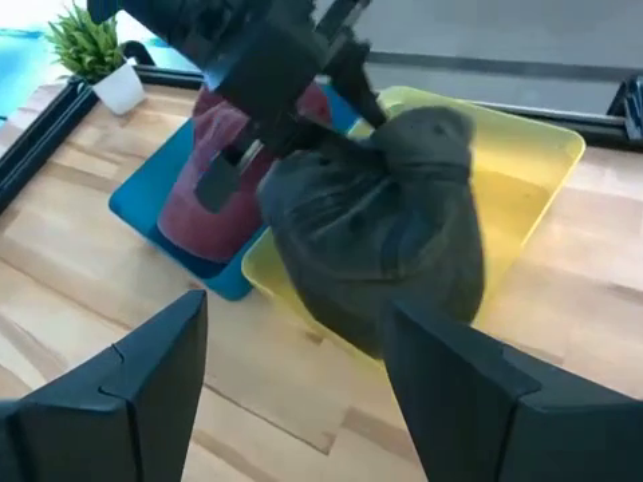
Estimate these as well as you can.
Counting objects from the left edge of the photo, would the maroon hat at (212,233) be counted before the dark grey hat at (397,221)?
Yes.
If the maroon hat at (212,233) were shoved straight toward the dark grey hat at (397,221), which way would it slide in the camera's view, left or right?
Right.
